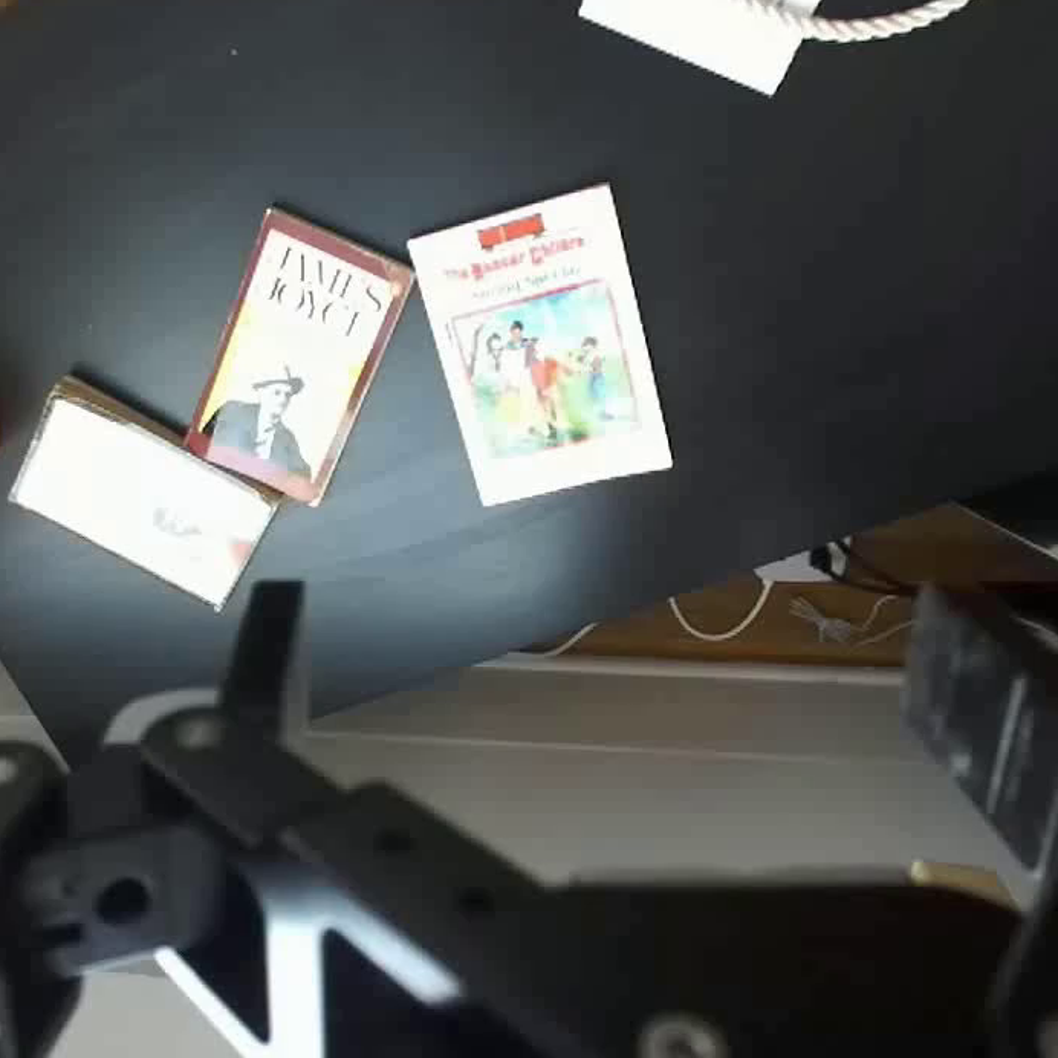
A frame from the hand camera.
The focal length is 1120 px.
Find the true width of the picture cover @ x=525, y=272. Answer in inches. Number only. 5.3
Length of the picture cover @ x=525, y=272 (longest side)? Answer in inches. Number only. 7.5
